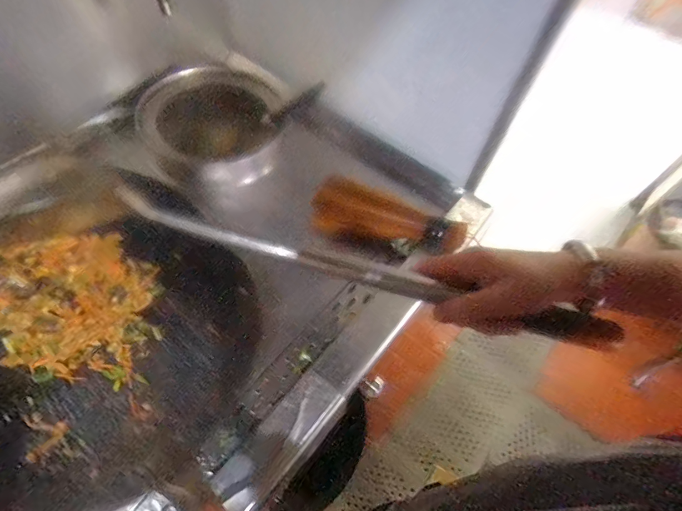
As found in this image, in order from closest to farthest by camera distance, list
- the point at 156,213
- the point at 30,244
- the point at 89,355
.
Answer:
the point at 156,213 → the point at 30,244 → the point at 89,355

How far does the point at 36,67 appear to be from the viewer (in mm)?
816

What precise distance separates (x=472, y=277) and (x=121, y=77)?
2.909 ft

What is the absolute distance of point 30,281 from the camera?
1.527ft

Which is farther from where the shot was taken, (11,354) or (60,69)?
(60,69)

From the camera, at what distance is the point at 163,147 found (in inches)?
31.81

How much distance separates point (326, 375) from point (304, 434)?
9.1 cm

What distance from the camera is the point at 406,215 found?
74.8 centimetres

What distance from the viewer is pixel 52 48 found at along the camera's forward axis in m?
0.80

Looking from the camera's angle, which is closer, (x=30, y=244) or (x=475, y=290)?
(x=475, y=290)

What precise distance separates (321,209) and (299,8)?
0.46 metres

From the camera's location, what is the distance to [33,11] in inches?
29.85

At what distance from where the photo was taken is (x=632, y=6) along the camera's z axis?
0.33 m

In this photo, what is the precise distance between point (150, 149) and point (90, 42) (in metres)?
0.24

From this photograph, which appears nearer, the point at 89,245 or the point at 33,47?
the point at 89,245

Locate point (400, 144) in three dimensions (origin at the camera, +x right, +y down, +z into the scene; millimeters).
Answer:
(146, -274, 1004)

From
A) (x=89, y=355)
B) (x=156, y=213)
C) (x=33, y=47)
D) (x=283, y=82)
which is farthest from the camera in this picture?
(x=283, y=82)

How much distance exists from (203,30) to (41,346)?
3.031ft

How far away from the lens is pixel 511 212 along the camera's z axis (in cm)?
88.0

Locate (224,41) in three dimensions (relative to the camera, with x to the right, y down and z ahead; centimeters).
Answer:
(-31.3, -56.8, 107.4)

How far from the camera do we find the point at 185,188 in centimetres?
82.9

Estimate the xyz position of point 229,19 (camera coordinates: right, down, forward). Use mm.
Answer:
(-283, -593, 1023)

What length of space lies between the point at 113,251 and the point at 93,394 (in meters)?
0.19
